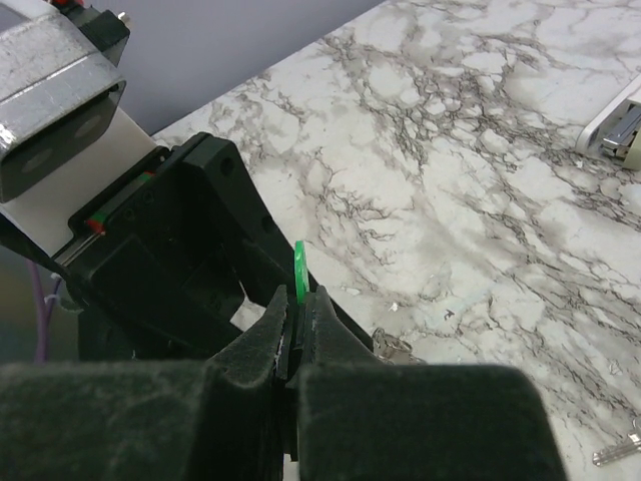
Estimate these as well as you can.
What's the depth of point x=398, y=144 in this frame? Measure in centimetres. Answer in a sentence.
Point x=398, y=144 lies at roughly 45.5 cm from the camera.

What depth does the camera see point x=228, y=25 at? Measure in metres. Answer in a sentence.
The estimated depth of point x=228, y=25 from the camera is 0.630 m.

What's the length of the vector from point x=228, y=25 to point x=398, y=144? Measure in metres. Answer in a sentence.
Going straight from point x=228, y=25 to point x=398, y=144 covers 0.381 m.

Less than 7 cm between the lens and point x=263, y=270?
No.

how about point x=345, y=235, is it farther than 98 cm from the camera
No.

